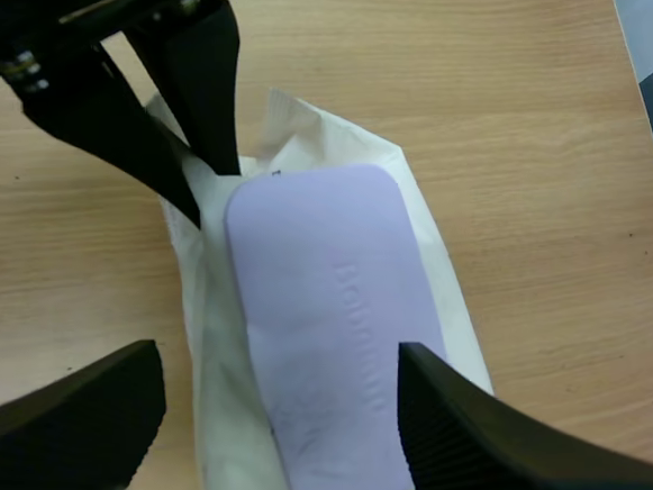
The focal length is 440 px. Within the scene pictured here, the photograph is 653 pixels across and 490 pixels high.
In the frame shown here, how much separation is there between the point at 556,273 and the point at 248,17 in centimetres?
23.9

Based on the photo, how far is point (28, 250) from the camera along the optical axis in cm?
19.9

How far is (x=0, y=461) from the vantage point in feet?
0.20

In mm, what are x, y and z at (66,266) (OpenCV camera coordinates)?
(-120, 10, 201)

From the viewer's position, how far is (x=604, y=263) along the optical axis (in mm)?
277

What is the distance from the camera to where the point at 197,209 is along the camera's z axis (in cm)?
15.4

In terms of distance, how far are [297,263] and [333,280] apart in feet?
0.04

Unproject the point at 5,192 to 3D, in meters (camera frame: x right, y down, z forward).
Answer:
(-0.149, -0.024, 0.201)

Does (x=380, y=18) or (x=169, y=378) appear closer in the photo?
(x=169, y=378)

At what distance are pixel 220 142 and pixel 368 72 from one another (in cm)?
15.1

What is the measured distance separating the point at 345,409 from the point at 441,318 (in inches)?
2.12

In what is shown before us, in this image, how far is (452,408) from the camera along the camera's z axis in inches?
3.06

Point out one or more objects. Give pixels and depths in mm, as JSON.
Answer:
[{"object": "pack", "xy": [438, 260], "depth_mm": 173}]

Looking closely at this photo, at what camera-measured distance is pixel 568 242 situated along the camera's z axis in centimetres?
27.3

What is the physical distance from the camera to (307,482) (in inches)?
5.23

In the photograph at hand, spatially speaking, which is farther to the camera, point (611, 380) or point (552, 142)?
point (552, 142)

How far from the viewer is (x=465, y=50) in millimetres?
281

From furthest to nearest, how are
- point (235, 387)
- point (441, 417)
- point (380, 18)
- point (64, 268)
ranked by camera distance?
point (380, 18)
point (64, 268)
point (235, 387)
point (441, 417)
